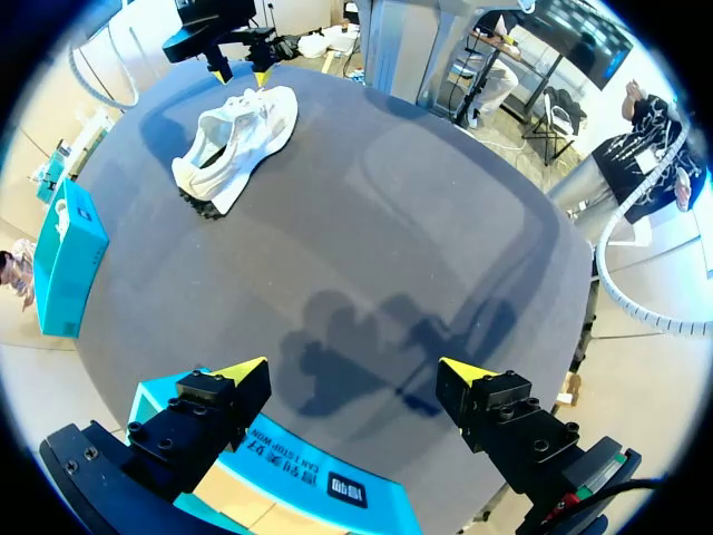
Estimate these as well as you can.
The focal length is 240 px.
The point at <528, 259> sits 0.348 m from the camera.
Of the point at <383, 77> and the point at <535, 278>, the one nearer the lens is the point at <535, 278>.
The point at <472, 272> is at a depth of 0.336 m.
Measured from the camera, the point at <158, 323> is 0.292 m away.
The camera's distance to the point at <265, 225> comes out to 0.337 m.
